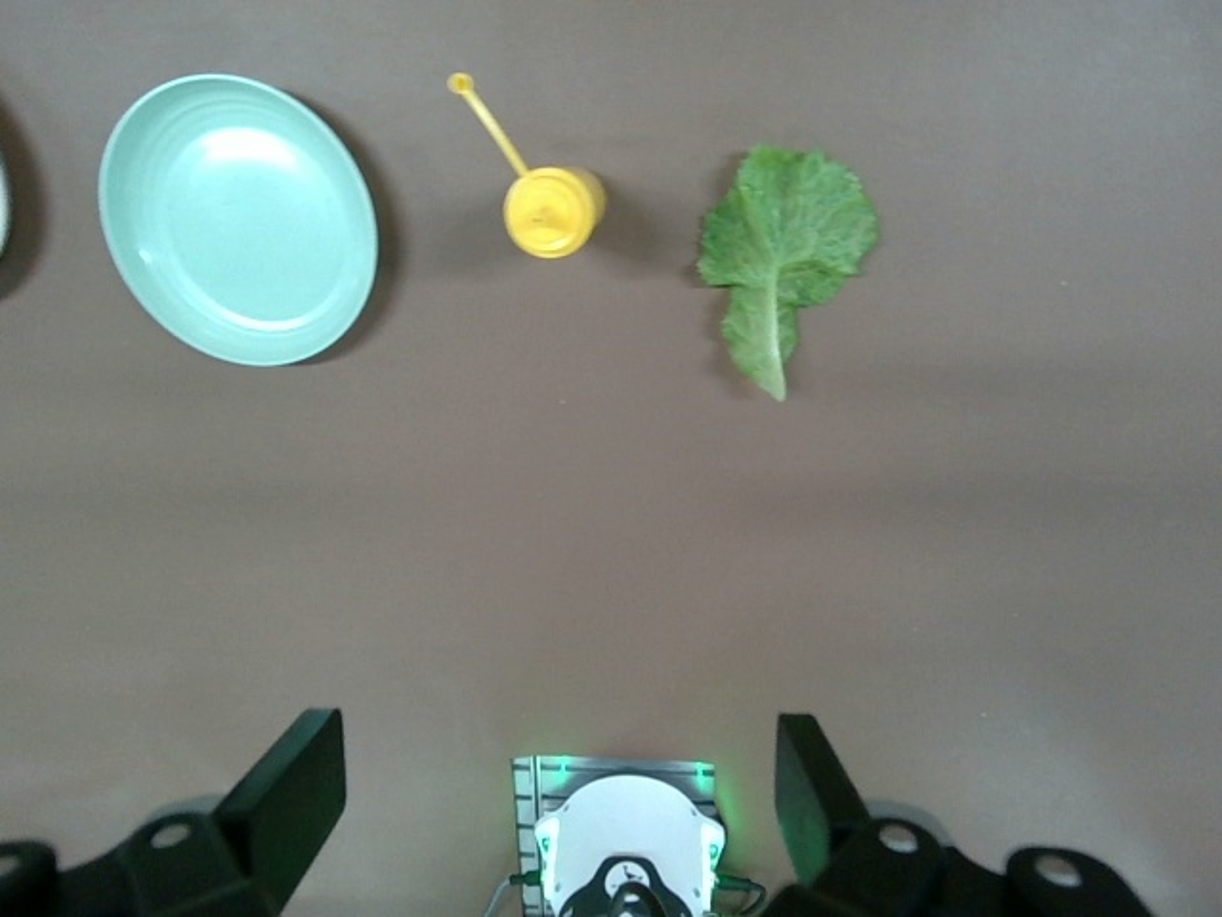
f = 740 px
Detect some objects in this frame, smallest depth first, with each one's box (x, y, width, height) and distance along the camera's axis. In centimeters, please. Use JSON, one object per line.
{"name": "yellow measuring spoon", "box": [447, 73, 158, 185], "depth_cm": 39.1}
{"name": "green lettuce leaf", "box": [697, 147, 181, 252], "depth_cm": 51.6}
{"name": "turquoise plate", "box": [99, 75, 279, 290], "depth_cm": 54.3}

